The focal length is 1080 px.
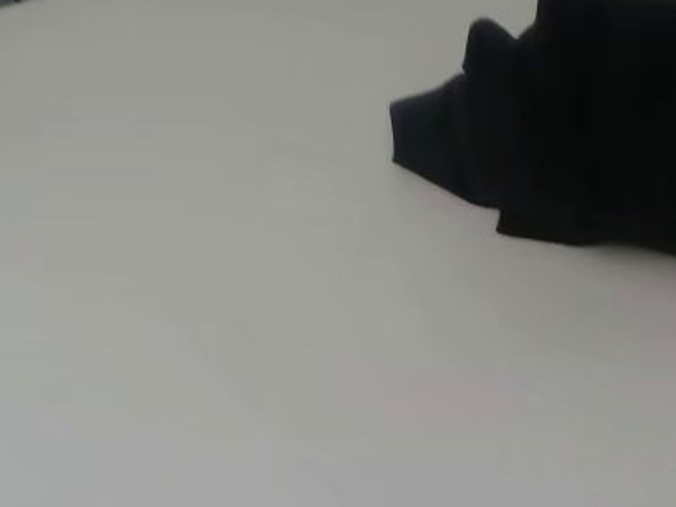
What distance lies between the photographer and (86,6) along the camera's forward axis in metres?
0.610

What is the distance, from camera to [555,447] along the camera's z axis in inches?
15.78

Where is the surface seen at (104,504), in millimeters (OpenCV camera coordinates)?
(-87, 93, 405)

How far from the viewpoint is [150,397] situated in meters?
0.435

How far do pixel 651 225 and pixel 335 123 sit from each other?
0.559 ft

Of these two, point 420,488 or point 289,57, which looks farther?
point 289,57

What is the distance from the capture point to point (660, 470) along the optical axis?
0.388 m

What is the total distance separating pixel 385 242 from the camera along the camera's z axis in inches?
18.85

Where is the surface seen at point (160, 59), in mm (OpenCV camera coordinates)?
(-92, -101, 577)

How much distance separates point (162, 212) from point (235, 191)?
0.035 m

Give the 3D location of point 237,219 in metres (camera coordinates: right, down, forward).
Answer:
(-0.046, -0.015, 0.496)

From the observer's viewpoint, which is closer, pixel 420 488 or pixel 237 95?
pixel 420 488

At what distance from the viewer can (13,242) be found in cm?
49.7

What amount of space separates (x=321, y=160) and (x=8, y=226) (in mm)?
146

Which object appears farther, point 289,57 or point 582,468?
point 289,57

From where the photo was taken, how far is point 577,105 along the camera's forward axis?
0.445m

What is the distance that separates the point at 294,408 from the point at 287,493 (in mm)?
38

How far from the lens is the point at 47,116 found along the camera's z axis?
55.3 cm

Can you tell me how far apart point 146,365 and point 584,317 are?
0.593 feet

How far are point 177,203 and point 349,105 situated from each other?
0.102m

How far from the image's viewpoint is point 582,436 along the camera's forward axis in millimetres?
403
